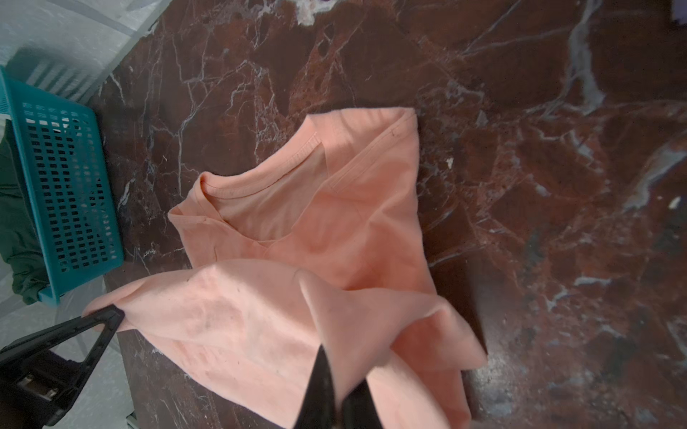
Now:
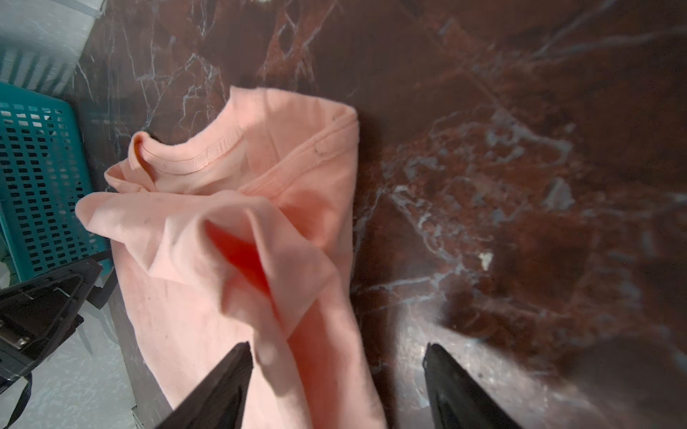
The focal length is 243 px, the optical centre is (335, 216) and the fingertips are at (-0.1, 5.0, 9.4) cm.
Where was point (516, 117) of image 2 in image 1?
[458, 82]
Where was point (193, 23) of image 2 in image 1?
[247, 39]
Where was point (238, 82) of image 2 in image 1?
[284, 79]
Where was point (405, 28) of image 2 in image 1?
[399, 41]
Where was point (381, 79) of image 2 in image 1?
[387, 68]
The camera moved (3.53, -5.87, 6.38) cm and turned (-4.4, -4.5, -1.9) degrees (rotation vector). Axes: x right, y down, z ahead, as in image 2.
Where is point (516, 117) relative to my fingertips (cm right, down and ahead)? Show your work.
Same point in image 1: (458, 82)
Lens distortion: small, but non-square pixels can throw off triangulation
Depth by eye: about 7.7 cm
Right of the camera: about 5.8 cm
Down from the camera: about -3.0 cm
From the fingertips = (right, down, depth) - fingertips = (5.8, -3.0, 7.7) - (-0.1, 5.0, 9.4) = (5.9, -8.0, -1.7) cm
Is that point where the fingertips would close? no
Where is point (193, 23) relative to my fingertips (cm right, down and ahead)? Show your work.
Same point in image 1: (247, 39)
Lens distortion: small
Without the rotation = (247, 39) rotated by (4.4, 4.5, 1.9) degrees = (270, 11)
Shift in x = 270 - 193 = 77 px
Pixels from centre = 270 - 335 = -65 px
Depth = (focal length * move right - pixels from centre * move ahead) / shift = (243 * 3.53 - (-65) * 6.38) / 77 = (857.79 - (-414.7)) / 77 = 1272.49 / 77 = 16.5 cm
Right of the camera: about -9.7 cm
Down from the camera: about -12.3 cm
From the fingertips = (right, down, depth) - fingertips = (-9.7, -12.3, 16.5) - (-0.1, 5.0, 9.4) = (-9.6, -17.3, 7.1) cm
Is that point where the fingertips would close? no
